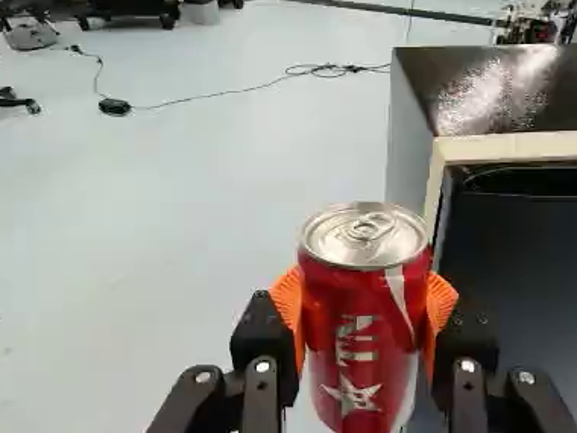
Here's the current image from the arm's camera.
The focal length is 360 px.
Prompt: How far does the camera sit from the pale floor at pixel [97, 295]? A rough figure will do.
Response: 1.4m

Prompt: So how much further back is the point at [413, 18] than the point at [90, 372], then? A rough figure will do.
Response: 2.8m

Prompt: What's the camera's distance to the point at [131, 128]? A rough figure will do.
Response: 2.4m

